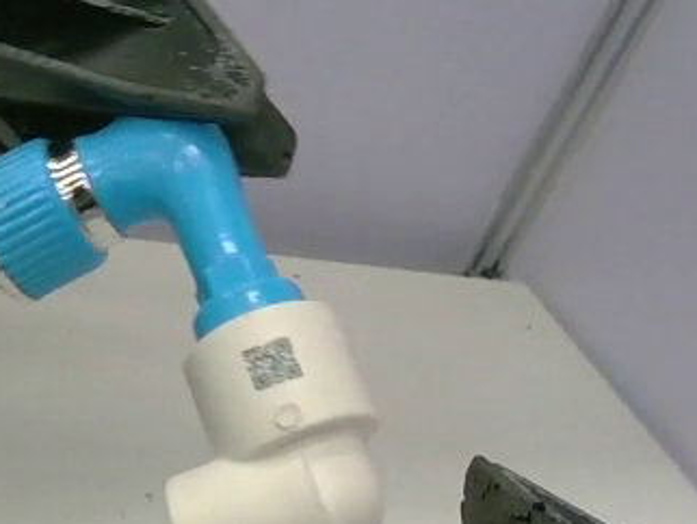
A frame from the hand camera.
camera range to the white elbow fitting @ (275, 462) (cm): 17.2
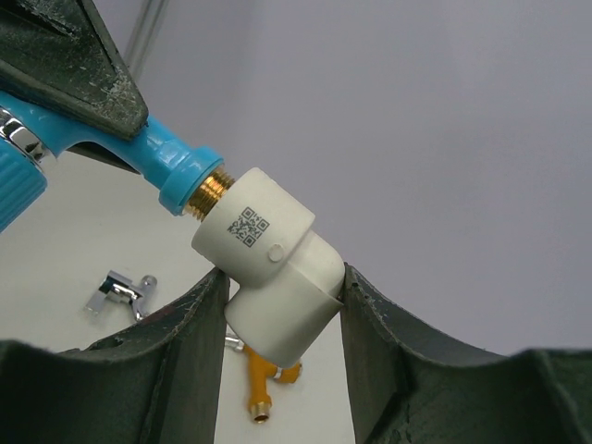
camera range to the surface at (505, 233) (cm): 58.9
